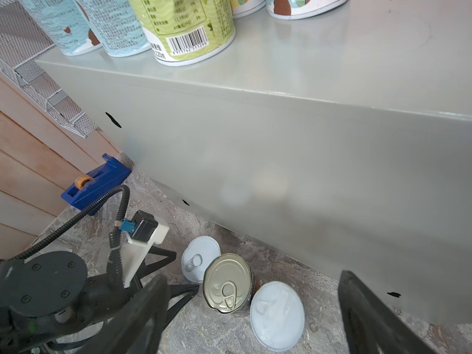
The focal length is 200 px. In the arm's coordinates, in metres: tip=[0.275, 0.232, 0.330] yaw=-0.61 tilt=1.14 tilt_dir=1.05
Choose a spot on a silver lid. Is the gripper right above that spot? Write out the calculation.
Silver lid: pixel (228, 272)
Spot straight below the gripper: (281, 319)
Error right in the picture ~ -0.072 m
Error up in the picture ~ 0.054 m
Picture right, in the arm's axes = (cos(yaw), sin(yaw)) = (cos(-0.61), sin(-0.61)) = (0.820, -0.573)
Picture up, in the arm's axes = (-sin(yaw), cos(yaw)) = (0.573, 0.820)
Move = error right * picture right + error up * picture up = -0.072 * (0.820, -0.573) + 0.054 * (0.573, 0.820) = (-0.028, 0.086) m
Target = tip + move = (0.275, 0.232) + (-0.028, 0.086) = (0.247, 0.318) m
Distance to move = sqrt((-0.028)**2 + 0.086**2) = 0.090 m
Lined up (within 0.02 m)? 0.090 >= 0.02, so no
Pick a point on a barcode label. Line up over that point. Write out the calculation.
Barcode label: pixel (190, 42)
Spot straight below the gripper: (281, 319)
Error right in the picture ~ -0.032 m
Error up in the picture ~ 0.141 m
Picture right, in the arm's axes = (cos(yaw), sin(yaw)) = (cos(-0.61), sin(-0.61)) = (0.820, -0.573)
Picture up, in the arm's axes = (-sin(yaw), cos(yaw)) = (0.573, 0.820)
Move = error right * picture right + error up * picture up = -0.032 * (0.820, -0.573) + 0.141 * (0.573, 0.820) = (0.055, 0.134) m
Target = tip + move = (0.275, 0.232) + (0.055, 0.134) = (0.330, 0.366) m
Distance to move = sqrt(0.055**2 + 0.134**2) = 0.145 m
Lined up before the move (within 0.02 m)? 0.145 >= 0.02, so no
